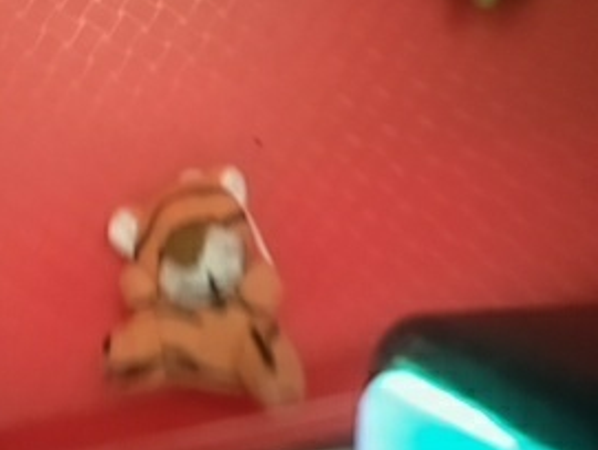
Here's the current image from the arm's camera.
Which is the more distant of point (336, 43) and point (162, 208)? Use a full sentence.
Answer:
From the camera's viewpoint, the farther of point (336, 43) and point (162, 208) is point (336, 43).
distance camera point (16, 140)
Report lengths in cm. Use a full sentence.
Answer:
The image puts point (16, 140) at a depth of 19.4 cm.
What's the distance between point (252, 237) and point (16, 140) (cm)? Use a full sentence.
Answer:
As the crow flies, point (252, 237) to point (16, 140) is 7.1 cm.
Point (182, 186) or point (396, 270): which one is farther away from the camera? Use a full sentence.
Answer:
Between point (182, 186) and point (396, 270), the object deeper in the scene is point (396, 270).
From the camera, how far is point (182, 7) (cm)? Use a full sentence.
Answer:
Seen from the camera, point (182, 7) lies at a depth of 20.6 cm.
